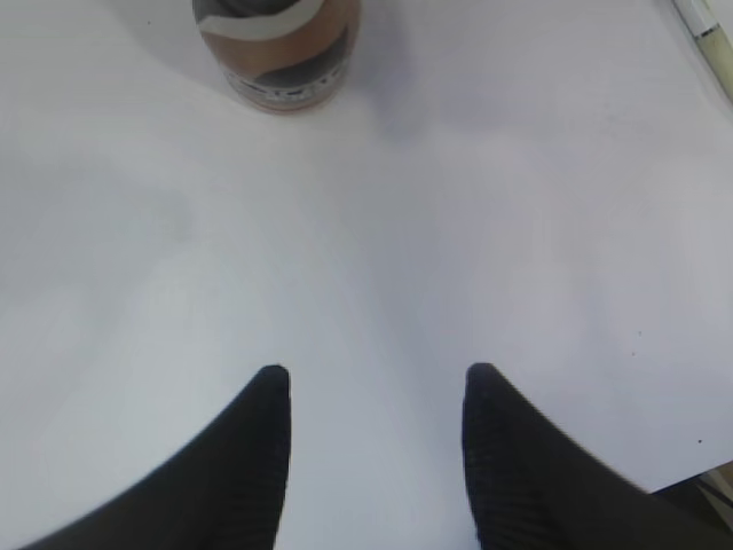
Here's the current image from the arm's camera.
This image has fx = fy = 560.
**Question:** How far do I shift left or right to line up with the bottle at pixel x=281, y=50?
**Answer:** Looks like 3 centimetres to the left.

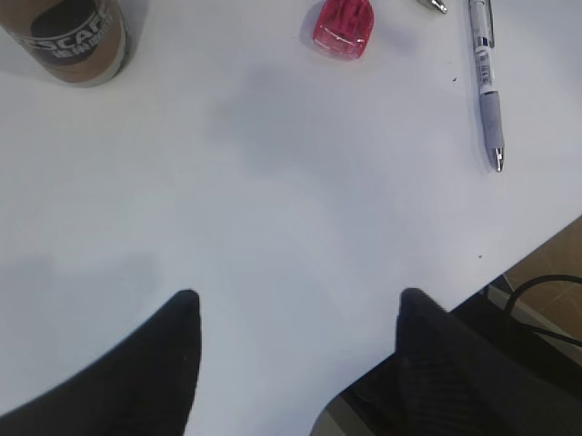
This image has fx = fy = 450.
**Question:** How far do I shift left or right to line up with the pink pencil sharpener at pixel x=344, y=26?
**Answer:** Looks like 3 centimetres to the right.

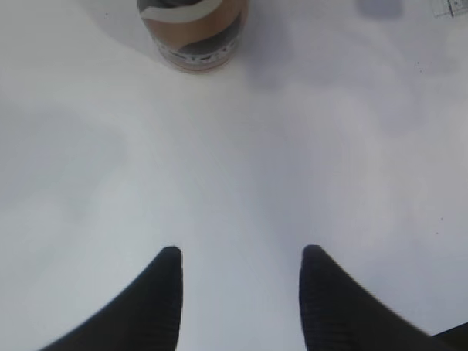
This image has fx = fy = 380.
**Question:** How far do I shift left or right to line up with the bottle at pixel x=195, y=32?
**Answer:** Looks like 2 centimetres to the left.

